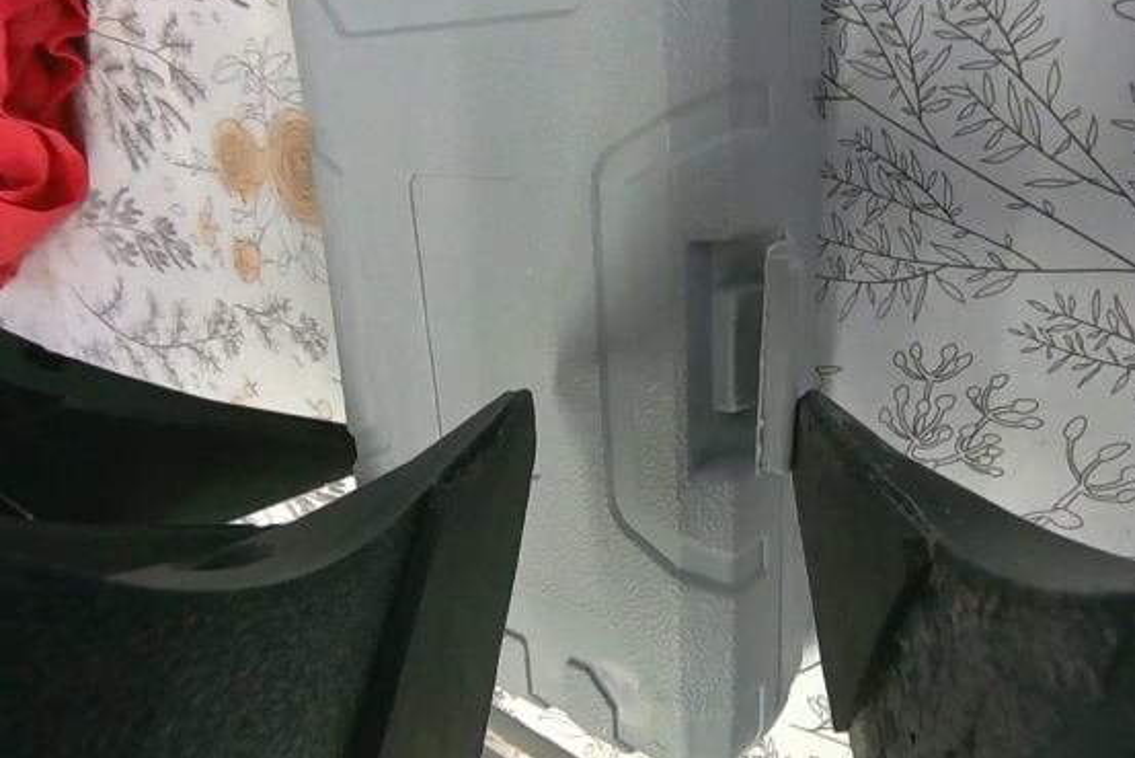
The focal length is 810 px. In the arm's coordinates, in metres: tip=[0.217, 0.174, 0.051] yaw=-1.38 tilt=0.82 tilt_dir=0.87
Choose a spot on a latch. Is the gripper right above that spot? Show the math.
Latch: pixel (780, 358)
Where the gripper would land: (660, 409)
Gap right in the image ≈ 0.022 m
Gap up in the image ≈ 0.013 m
Image right, in the arm's axes = (cos(yaw), sin(yaw)) = (cos(-1.38), sin(-1.38)) = (0.190, -0.982)
Image up, in the arm's axes = (-sin(yaw), cos(yaw)) = (0.982, 0.190)
Move = gap right × image right + gap up × image up = 0.022 × (0.190, -0.982) + 0.013 × (0.982, 0.190) = (0.017, -0.019) m
New position = tip + move = (0.217, 0.174) + (0.017, -0.019) = (0.234, 0.155) m
Length of the move = √(0.017² + (-0.019)²) = 0.025 m
Lined up (within 0.02 m)? 0.025 ≥ 0.02, so no
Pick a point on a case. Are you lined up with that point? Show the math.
Case: pixel (514, 175)
Where the gripper would land: (660, 409)
Gap right in the image ≈ -0.031 m
Gap up in the image ≈ 0.042 m
Image right, in the arm's axes = (cos(yaw), sin(yaw)) = (cos(-1.38), sin(-1.38)) = (0.190, -0.982)
Image up, in the arm's axes = (-sin(yaw), cos(yaw)) = (0.982, 0.190)
Move = gap right × image right + gap up × image up = -0.031 × (0.190, -0.982) + 0.042 × (0.982, 0.190) = (0.035, 0.038) m
New position = tip + move = (0.217, 0.174) + (0.035, 0.038) = (0.252, 0.212) m
Length of the move = √(0.035² + 0.038²) = 0.052 m
Lined up (within 0.02 m)? 0.052 ≥ 0.02, so no
